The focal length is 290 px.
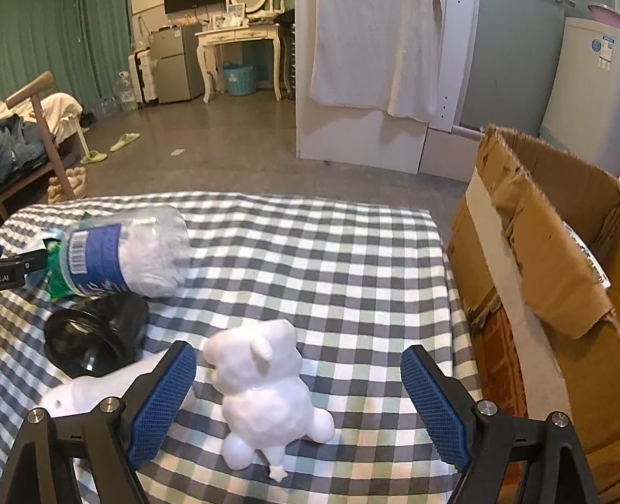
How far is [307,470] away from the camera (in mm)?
116

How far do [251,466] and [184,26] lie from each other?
3.08 metres

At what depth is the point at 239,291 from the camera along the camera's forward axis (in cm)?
19.0

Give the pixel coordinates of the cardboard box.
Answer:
(550, 289)

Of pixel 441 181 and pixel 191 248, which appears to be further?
pixel 441 181

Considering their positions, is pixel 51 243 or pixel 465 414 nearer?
pixel 465 414

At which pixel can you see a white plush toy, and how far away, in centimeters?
(264,379), 11.6 centimeters

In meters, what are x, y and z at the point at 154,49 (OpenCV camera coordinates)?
(-1.484, -2.004, 2.042)

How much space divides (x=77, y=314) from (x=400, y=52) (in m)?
1.27

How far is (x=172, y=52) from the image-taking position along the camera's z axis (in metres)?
2.07

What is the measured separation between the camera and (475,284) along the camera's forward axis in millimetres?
184

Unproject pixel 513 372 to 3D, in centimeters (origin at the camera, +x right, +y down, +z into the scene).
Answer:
(11.2, 6.4, 12.0)

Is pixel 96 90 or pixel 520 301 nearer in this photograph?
pixel 520 301

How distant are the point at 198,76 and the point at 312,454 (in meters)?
3.14

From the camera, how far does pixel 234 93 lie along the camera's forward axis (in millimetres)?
2467

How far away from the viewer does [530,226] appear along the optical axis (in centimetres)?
12.1

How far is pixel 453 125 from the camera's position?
3.882 feet

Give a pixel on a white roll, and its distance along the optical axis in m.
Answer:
(78, 398), 0.098 m

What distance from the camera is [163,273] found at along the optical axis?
0.17 meters

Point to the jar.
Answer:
(125, 256)

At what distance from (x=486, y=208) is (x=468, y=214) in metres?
0.04
